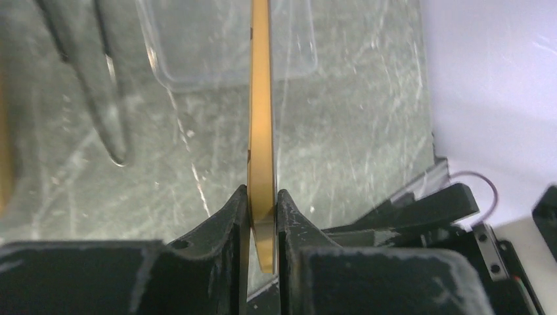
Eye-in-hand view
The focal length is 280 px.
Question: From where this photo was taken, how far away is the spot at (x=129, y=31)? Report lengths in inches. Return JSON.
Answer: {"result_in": 12.0}

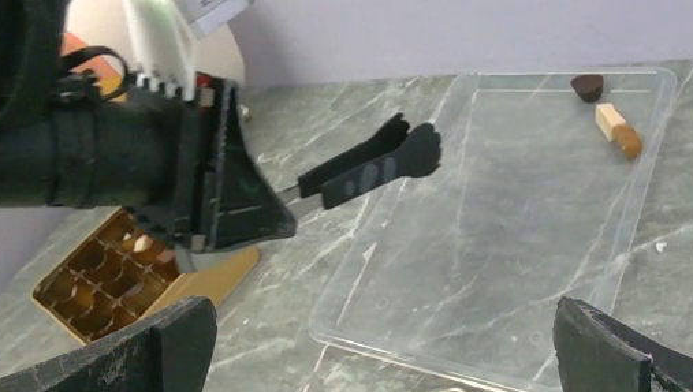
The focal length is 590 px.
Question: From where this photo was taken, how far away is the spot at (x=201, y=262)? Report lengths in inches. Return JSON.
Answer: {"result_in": 14.4}

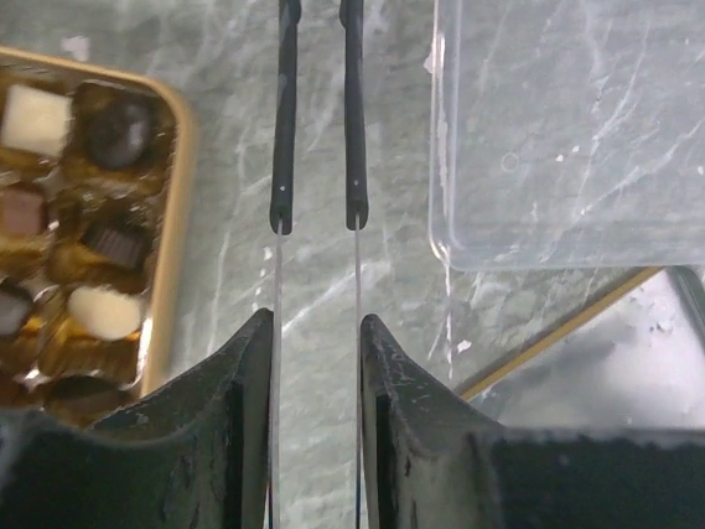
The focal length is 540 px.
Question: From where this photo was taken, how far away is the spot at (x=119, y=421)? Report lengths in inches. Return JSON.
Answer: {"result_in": 2.9}

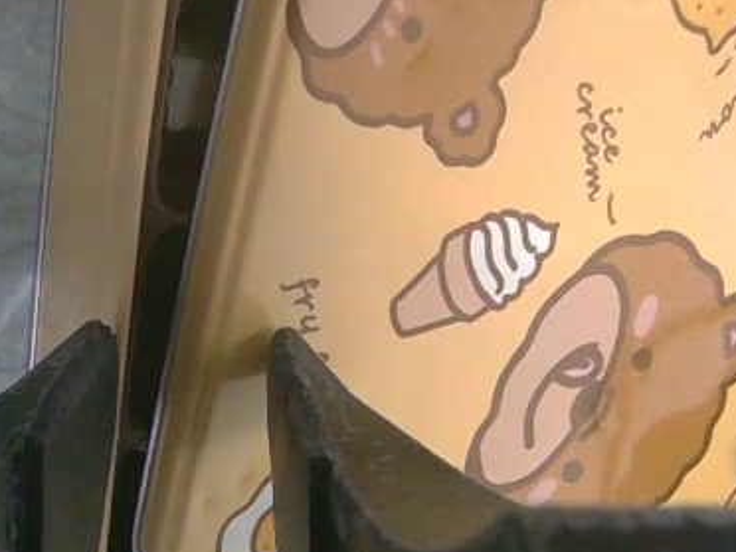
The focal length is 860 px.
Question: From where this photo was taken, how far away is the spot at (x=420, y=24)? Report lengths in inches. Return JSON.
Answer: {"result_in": 5.7}

